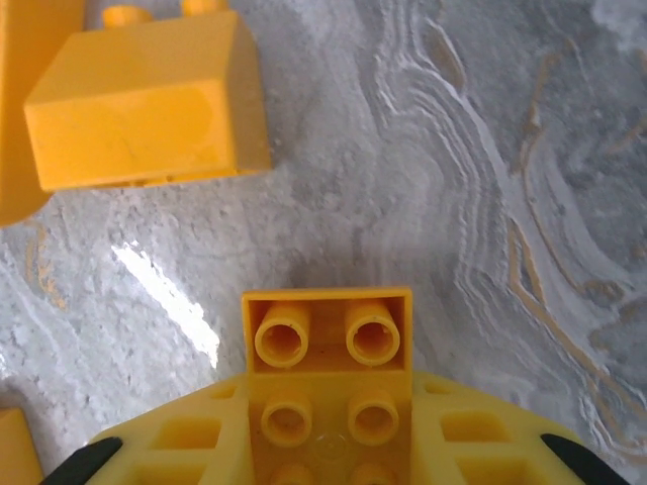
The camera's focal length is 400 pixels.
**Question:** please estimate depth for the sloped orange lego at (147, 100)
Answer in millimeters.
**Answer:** 57 mm

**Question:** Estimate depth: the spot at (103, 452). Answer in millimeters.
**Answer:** 59 mm

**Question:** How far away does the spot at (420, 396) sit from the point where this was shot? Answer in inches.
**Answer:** 3.0 in

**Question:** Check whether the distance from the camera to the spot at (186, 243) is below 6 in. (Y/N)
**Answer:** Y

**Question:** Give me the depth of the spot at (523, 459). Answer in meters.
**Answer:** 0.056 m

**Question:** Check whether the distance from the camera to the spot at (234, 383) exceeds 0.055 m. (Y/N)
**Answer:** Y

